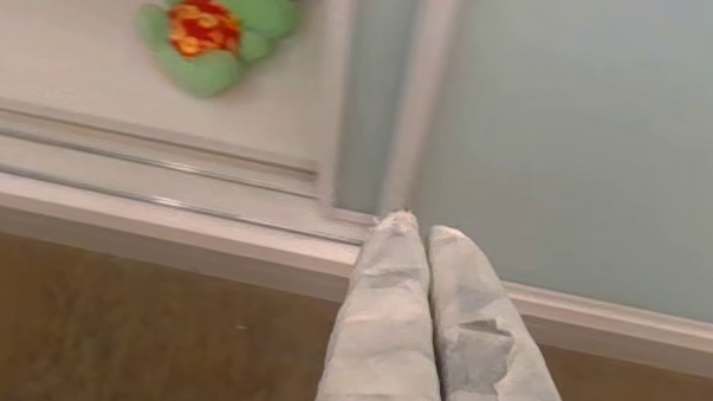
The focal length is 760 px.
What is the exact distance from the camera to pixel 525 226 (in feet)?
2.037

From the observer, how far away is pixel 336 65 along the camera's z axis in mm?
551

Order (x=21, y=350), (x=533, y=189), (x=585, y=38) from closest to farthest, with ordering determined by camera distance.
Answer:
1. (x=585, y=38)
2. (x=533, y=189)
3. (x=21, y=350)

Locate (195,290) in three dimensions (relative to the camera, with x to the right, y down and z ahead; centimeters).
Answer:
(-16.5, 9.3, 77.6)

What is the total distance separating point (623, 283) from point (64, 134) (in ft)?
1.822

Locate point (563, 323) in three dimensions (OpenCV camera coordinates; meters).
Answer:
(0.203, 0.122, 0.740)

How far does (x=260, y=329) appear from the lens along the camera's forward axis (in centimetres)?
76.0

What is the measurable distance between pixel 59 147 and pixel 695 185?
58.1cm

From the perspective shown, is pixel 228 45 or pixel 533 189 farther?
pixel 228 45

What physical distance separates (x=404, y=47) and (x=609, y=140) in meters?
0.152

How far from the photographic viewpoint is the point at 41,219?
76.5cm

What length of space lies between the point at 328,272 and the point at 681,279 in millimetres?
319

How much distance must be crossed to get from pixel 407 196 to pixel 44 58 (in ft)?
1.432

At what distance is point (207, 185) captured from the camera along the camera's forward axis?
0.756 metres

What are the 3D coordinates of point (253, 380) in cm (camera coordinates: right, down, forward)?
(-10.1, 17.7, 73.3)

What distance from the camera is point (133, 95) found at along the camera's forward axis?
0.794 m

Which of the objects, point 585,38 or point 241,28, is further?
point 241,28

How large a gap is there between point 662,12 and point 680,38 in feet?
0.072

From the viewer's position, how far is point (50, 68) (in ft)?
2.629

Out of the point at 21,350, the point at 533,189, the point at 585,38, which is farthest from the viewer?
the point at 21,350

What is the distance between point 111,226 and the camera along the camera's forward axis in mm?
747

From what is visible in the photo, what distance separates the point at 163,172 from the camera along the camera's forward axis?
0.760m
